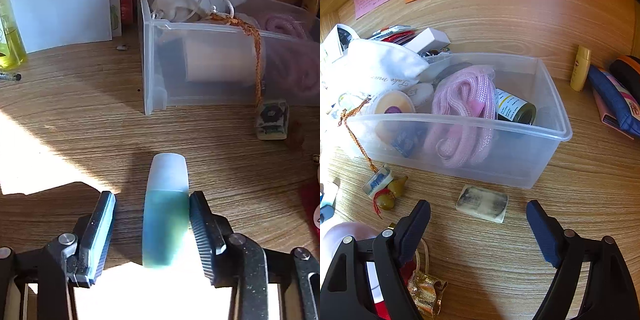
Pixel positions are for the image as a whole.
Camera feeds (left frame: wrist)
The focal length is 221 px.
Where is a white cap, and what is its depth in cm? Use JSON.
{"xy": [168, 173], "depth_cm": 11.3}
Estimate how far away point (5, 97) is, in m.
0.197
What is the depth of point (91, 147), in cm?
15.6
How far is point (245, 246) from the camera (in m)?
0.070
